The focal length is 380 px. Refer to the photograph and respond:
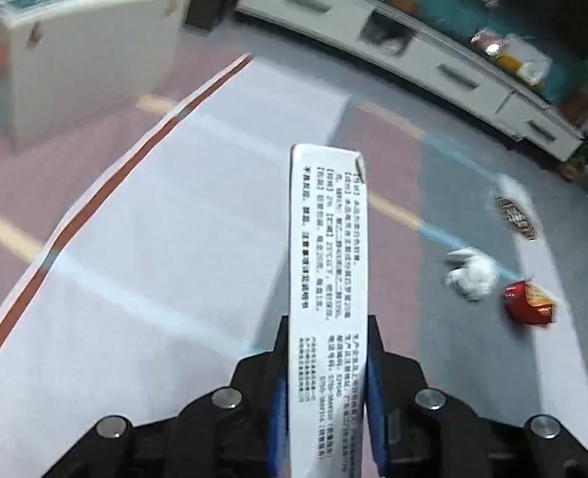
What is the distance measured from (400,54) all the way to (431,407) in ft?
6.125

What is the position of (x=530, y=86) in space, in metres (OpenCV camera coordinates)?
(1.280, -0.847, 1.661)

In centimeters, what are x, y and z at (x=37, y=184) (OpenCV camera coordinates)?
(-20.2, -4.2, 24.6)

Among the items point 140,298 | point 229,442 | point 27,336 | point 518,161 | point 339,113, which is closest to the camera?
point 229,442

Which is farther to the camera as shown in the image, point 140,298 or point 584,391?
point 584,391

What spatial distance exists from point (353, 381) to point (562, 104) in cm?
250.5

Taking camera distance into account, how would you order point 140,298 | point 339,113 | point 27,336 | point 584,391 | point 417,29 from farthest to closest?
1. point 417,29
2. point 339,113
3. point 584,391
4. point 140,298
5. point 27,336

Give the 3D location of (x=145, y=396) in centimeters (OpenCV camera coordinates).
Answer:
(-8.5, 8.8, 18.9)

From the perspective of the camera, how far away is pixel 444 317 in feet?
1.004

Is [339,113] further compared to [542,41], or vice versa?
[542,41]

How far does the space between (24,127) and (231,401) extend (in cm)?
30.2

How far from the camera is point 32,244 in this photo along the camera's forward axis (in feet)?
0.706

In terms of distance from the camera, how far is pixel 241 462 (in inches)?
2.54

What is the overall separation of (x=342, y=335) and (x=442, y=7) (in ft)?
6.907

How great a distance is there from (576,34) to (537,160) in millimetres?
842

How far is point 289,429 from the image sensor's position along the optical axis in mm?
89

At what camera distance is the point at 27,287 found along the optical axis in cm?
19.8

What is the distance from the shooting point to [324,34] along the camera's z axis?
1.609 m

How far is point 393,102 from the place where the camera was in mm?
1644

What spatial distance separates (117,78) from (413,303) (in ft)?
1.102

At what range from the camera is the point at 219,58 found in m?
0.457

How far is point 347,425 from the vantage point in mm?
95

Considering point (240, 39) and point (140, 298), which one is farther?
point (240, 39)
